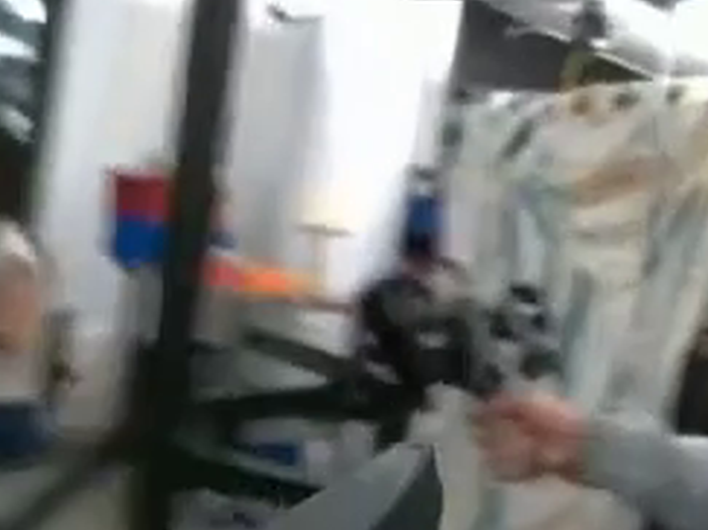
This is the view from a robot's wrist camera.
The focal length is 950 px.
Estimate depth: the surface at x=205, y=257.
Roughly 849 mm
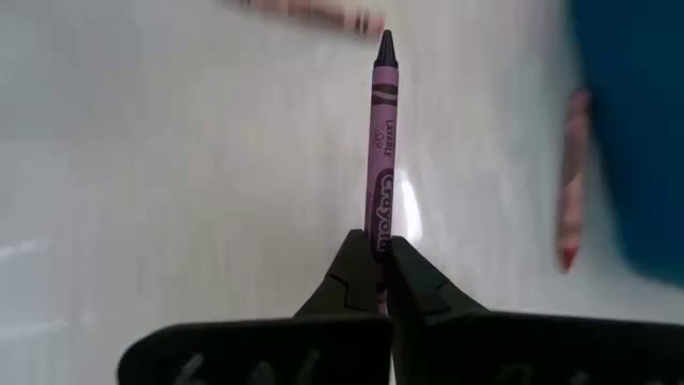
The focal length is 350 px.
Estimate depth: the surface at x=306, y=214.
Roughly 188 mm
